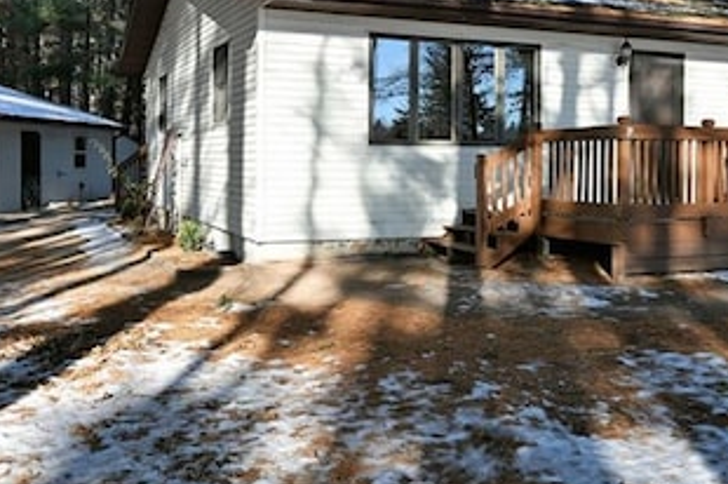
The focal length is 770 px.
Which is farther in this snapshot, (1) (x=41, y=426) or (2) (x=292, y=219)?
(2) (x=292, y=219)

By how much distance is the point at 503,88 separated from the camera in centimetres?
969

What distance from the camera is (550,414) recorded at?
14.2 ft

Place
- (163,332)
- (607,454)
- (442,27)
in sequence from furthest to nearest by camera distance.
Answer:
(442,27)
(163,332)
(607,454)

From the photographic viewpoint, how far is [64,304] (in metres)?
7.50

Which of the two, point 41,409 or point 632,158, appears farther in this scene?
point 632,158

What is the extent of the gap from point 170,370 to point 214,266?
4.13 meters

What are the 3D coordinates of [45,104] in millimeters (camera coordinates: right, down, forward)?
(-9730, -4231, 22912)

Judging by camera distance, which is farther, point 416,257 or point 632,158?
point 416,257

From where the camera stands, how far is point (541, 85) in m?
9.84

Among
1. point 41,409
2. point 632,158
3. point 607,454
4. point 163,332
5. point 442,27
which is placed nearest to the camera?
point 607,454

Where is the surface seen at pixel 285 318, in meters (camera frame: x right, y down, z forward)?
(-0.68, 0.63, 6.64)

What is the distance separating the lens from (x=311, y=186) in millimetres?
9005

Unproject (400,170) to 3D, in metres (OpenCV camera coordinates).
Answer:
(0.44, -0.89, 9.30)

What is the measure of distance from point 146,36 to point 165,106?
2.13 meters

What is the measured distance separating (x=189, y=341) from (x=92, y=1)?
849 inches

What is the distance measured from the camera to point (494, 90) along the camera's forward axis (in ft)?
31.6

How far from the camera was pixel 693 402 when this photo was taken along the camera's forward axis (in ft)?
14.8

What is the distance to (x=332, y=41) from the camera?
8.83 meters

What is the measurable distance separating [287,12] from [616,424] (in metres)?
6.10

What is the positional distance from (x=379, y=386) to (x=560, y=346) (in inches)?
61.2

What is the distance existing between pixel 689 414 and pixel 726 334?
6.49 ft

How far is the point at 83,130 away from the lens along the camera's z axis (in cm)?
2207
